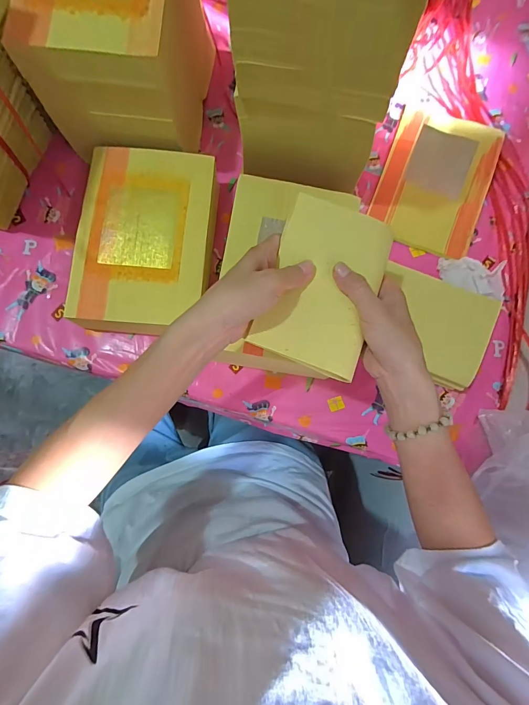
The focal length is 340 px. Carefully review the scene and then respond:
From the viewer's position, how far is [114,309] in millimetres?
409

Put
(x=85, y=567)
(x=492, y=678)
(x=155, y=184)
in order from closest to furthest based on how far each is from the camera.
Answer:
(x=492, y=678) → (x=85, y=567) → (x=155, y=184)

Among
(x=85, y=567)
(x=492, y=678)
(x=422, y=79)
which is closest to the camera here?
(x=492, y=678)

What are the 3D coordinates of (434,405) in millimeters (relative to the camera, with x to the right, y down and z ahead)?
(154, 48, 307)

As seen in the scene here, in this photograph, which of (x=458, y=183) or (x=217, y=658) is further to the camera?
(x=458, y=183)

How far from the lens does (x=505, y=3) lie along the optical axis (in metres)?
0.58

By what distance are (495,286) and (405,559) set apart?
383mm

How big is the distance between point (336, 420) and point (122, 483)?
39.3 cm

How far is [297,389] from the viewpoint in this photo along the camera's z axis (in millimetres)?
460

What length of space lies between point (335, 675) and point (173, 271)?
39.7 cm

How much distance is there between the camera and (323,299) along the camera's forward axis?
1.045 ft

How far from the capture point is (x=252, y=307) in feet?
0.93

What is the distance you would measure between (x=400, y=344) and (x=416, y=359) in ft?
0.06

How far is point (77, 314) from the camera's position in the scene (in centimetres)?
40.4

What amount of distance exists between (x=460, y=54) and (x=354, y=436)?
2.132 feet

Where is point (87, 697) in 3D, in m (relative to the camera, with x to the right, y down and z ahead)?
(-0.097, 0.189, 0.185)

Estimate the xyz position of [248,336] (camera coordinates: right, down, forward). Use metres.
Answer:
(-0.015, -0.015, 0.307)

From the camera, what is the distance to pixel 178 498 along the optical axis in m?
0.53

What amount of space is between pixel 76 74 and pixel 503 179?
1.959 ft

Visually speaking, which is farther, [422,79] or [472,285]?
[422,79]

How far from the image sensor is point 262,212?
41.9cm

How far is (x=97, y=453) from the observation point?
280 mm

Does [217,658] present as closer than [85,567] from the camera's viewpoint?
Yes
